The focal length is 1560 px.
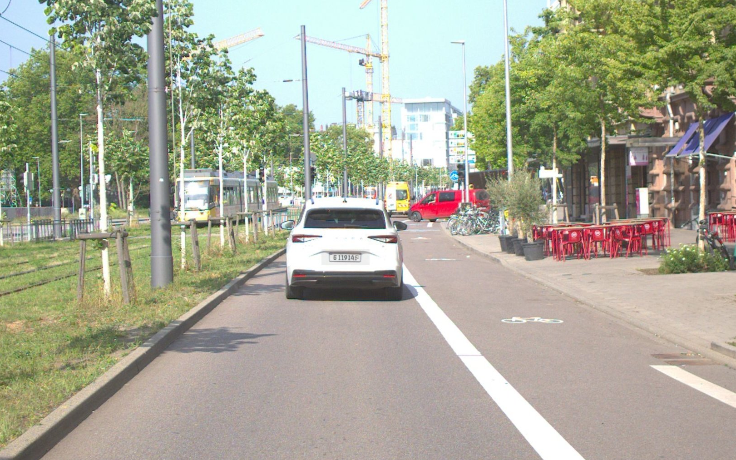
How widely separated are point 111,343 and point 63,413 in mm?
5368

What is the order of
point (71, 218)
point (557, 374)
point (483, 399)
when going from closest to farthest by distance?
1. point (483, 399)
2. point (557, 374)
3. point (71, 218)

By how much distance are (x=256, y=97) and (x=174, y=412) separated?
3978 centimetres

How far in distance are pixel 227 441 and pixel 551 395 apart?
354cm

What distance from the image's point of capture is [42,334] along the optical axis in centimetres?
1754

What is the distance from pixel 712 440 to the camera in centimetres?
1013

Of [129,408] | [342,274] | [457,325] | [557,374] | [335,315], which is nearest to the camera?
[129,408]

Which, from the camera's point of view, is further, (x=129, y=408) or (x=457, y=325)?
(x=457, y=325)

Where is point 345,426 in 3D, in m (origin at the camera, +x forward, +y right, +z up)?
(10.65, -0.16, -1.33)

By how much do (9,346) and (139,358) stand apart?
3.57m

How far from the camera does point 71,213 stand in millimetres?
74830

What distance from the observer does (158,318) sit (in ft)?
62.3

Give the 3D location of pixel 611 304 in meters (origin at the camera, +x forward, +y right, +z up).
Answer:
(22.67, 3.54, -1.07)

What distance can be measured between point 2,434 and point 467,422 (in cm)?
324

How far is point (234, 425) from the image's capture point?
417 inches

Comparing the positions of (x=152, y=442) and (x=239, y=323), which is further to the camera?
(x=239, y=323)

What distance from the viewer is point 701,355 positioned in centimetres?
1596

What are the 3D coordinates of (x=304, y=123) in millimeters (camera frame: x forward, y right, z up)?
(61469, -2522, 4177)

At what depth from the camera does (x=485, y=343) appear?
55.9 feet

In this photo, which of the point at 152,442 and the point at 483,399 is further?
the point at 483,399

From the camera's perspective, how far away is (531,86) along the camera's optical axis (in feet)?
164

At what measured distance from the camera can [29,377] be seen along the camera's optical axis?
1240 centimetres

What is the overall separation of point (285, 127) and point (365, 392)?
3886cm
